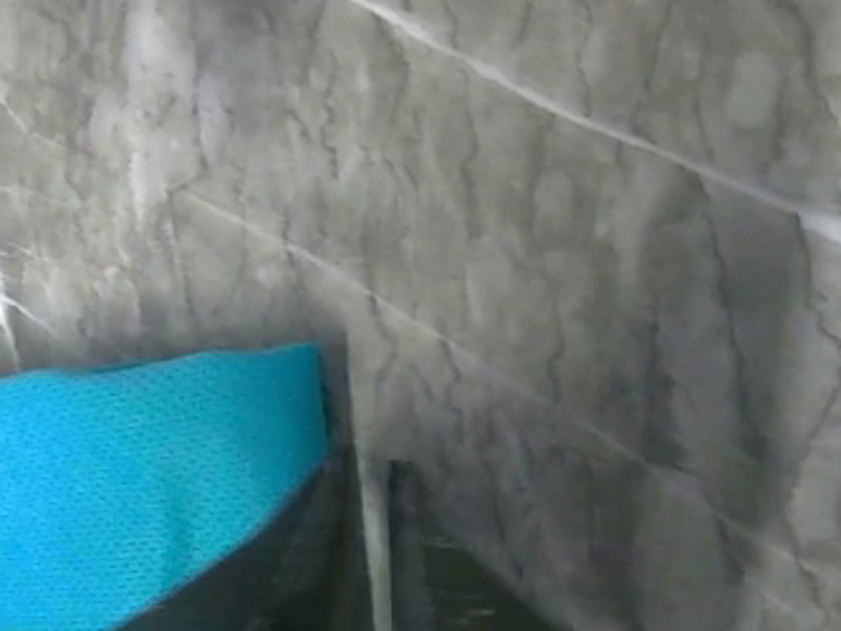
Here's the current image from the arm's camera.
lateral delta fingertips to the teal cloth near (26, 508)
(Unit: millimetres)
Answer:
58 millimetres left
